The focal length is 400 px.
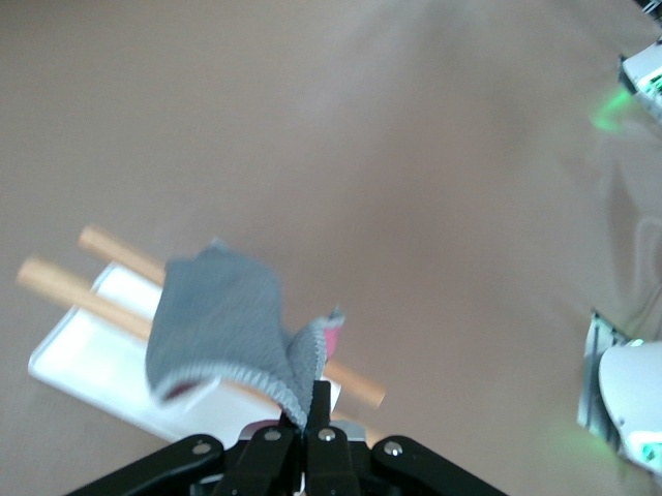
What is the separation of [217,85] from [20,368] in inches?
14.37

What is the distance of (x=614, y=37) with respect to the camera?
1212 millimetres

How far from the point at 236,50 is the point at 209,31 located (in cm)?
4.1

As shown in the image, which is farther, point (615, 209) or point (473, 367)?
point (615, 209)

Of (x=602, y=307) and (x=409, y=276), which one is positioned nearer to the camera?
(x=409, y=276)

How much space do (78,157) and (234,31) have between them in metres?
0.286

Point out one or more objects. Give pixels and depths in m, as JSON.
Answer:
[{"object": "rods", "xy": [62, 280], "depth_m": 0.220}, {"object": "towel", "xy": [216, 310], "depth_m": 0.179}]

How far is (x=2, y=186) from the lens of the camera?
1.142 ft

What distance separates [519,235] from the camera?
0.622 meters

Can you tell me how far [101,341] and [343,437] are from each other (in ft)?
0.937

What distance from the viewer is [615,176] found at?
84.0 cm

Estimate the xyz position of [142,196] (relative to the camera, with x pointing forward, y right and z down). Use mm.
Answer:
(397, -191, -55)

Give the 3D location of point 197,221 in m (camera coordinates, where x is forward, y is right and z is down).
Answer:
(0.410, -0.140, -0.032)

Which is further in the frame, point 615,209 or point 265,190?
point 615,209

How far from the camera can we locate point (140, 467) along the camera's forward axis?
0.331ft

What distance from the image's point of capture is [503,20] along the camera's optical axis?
92.6 centimetres

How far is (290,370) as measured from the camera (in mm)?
151

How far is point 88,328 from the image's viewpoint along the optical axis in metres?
0.327
